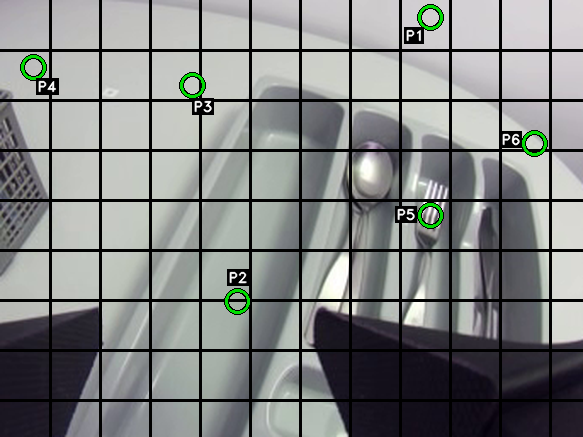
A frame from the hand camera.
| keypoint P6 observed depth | 488 mm. |
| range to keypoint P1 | 495 mm. |
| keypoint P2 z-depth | 265 mm. |
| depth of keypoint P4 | 406 mm. |
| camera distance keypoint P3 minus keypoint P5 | 76 mm. |
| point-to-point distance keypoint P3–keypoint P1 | 366 mm. |
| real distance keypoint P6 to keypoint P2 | 493 mm. |
